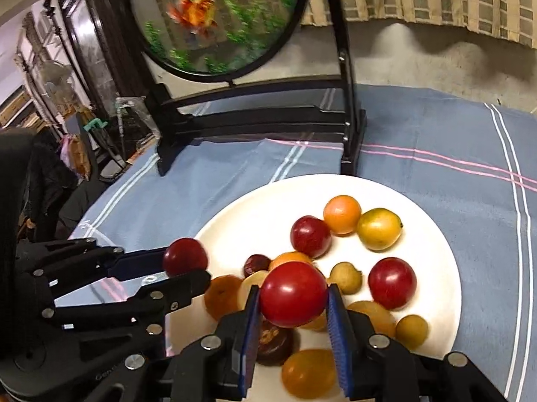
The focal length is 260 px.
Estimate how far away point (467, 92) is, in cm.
70.0
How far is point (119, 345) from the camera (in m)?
0.08
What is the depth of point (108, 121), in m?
1.34
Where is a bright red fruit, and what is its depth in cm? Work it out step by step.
Position in the image: (310, 235)
Edges: (292, 227), (330, 245)
Size in the image = √((330 − 292)² + (245 − 227)²) = 42 px
True size ≈ 3.9 cm
Depth = focal length × true size / size in the image = 260 × 3.9 / 42 = 24.1 cm
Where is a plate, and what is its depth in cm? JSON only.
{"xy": [257, 221], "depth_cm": 28.5}
